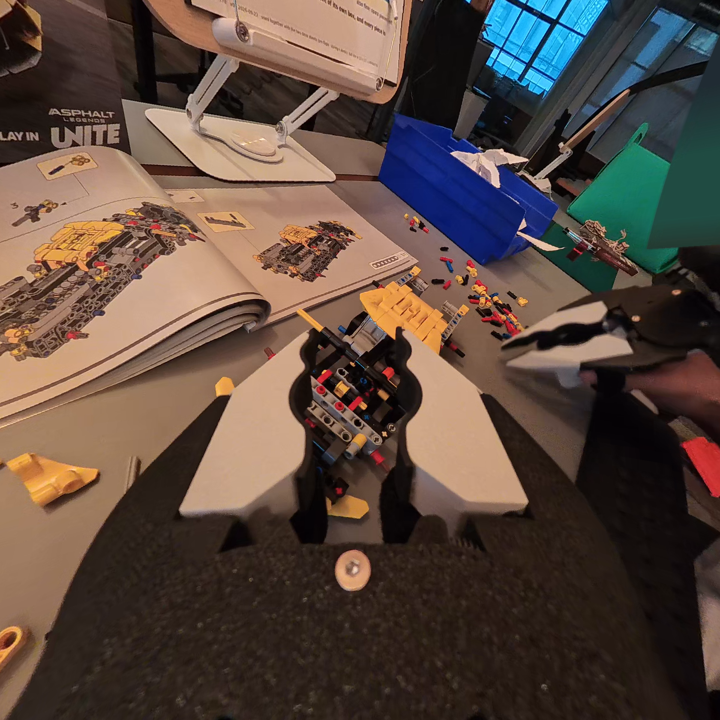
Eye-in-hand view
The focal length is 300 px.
Say how much deeper the point at [358, 148] sits than the point at [269, 290].
Approximately 15.0 inches.

Tell me which of the point at [431, 482] and the point at [717, 516] is more distant from the lens.
The point at [717, 516].

Can you tell how far the point at [625, 452] is from the camera?
Approximately 11.8 inches.

What's the distance to the point at [495, 157] from the camera position?
Approximately 23.2 inches.

distance from camera to the point at [630, 292]?
Approximately 11.5 inches.

How far do you reckon the point at [625, 452] is from the point at [431, 482]?
Approximately 13.6 inches.

Let me check the distance from the point at [269, 290] to the point at [358, 148].
Approximately 21.8 inches.

